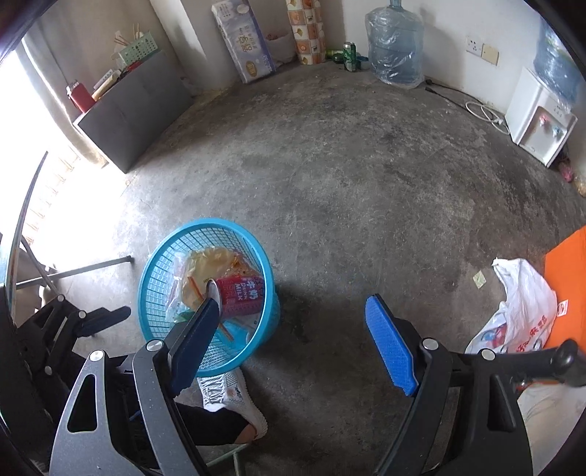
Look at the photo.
<question>So how far away from us is the white shoe seen at (227, 395) in this picture?</question>
<answer>34.9cm</answer>
<question>Which has the larger distance to the camera, the spot at (262, 93) or the red milk can seen at (244, 295)?</question>
<answer>The spot at (262, 93)</answer>
<question>How far off is the spot at (276, 333) from whoever took this picture?</question>
<answer>44.7cm</answer>
<question>How far do you reckon the white shoe seen at (227, 395) is from the red milk can seen at (244, 295)?</question>
<answer>23.3cm</answer>
<question>The spot at (231, 385) closer than the spot at (196, 168)? Return a boolean.</question>
<answer>True</answer>
<question>Which one is less deep in the scene, the spot at (344, 174) or the spot at (318, 312)?</question>
<answer>The spot at (318, 312)</answer>
<question>distance from camera to the spot at (252, 200)?</question>
<answer>60.2cm</answer>
<question>Kindly provide the distance between the spot at (196, 168) and the spot at (252, 200).</question>
<answer>28.7cm</answer>
